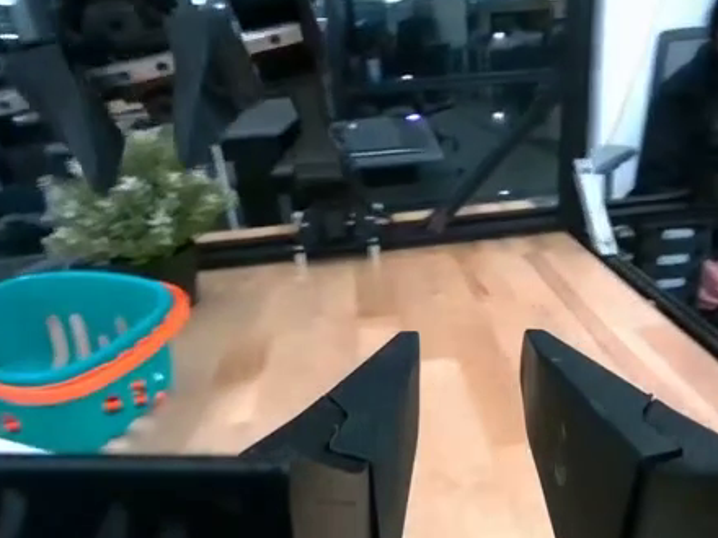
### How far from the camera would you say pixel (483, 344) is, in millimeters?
The depth is 526 mm.

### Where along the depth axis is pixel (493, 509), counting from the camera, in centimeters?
Roughly 34.0 cm from the viewpoint.

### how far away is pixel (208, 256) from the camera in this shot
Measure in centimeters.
I'd say 80.5 cm.

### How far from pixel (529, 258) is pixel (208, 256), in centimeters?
About 46.3 cm apart.

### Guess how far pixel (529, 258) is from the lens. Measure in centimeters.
Looks like 70.9 cm.

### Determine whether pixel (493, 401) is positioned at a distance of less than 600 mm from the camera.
Yes

